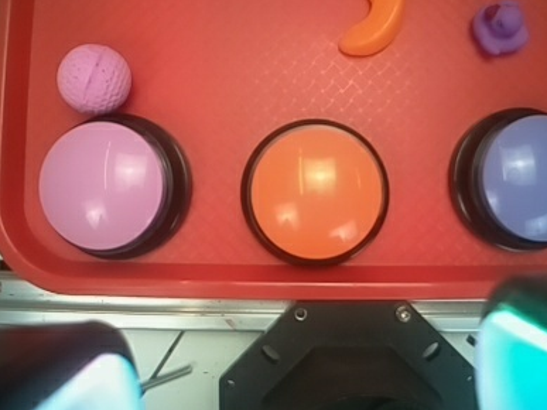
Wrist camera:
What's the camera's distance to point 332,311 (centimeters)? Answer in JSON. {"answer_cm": 26.5}
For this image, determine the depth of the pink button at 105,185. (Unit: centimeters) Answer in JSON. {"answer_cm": 25.6}
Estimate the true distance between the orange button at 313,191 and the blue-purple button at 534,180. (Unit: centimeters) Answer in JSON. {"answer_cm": 12.3}
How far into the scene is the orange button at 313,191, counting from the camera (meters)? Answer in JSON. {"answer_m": 0.249}
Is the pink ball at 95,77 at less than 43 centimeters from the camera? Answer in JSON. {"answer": true}
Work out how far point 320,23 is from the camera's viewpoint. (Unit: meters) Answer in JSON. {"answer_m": 0.284}
